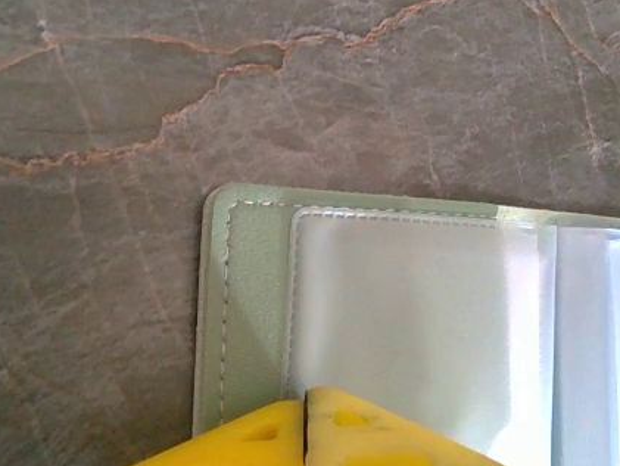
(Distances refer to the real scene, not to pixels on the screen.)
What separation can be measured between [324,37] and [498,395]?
0.256 feet

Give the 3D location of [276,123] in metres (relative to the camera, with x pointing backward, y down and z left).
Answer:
(-0.098, -0.019, 0.006)

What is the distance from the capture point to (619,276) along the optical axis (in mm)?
135

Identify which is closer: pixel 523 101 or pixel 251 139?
pixel 251 139

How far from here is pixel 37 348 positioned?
0.265 feet

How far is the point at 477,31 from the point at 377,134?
1.38 inches

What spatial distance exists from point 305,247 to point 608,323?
0.080m

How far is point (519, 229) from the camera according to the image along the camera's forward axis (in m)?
0.122

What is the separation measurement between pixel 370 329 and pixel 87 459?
50 millimetres

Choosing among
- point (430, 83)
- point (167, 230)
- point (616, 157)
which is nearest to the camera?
point (167, 230)

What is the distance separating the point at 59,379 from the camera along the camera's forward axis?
0.082 metres

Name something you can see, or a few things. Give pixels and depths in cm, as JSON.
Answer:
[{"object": "card holder", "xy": [221, 295], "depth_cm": 9.3}]

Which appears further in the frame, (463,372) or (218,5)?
(463,372)

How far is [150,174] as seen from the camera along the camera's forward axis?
8.8 centimetres

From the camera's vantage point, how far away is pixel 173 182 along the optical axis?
8.9cm

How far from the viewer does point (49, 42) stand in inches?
3.19

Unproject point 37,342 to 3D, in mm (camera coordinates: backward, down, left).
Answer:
(-81, 15, 38)

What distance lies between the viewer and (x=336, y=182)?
0.103 m
